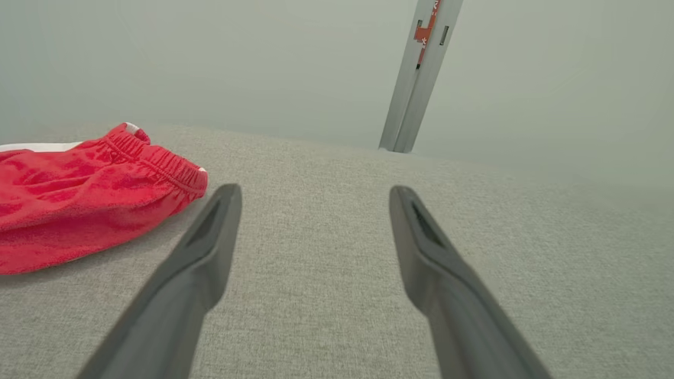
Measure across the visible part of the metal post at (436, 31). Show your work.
Actual span ~ 8.1 cm
Edge pixels: (411, 24), (452, 36)
Span in pixels = sqrt((452 - 411)**2 + (36 - 24)**2) = 43 px
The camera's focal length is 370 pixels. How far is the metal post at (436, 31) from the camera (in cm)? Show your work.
Distance = focal length * actual span / span in pixels = 370 * 8.1 / 43 = 69.7 cm
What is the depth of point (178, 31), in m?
0.684
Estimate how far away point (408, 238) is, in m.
0.087
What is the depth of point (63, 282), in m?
0.230
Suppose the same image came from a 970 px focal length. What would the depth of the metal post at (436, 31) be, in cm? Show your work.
Distance = focal length * actual span / span in pixels = 970 * 8.1 / 43 = 182.7 cm
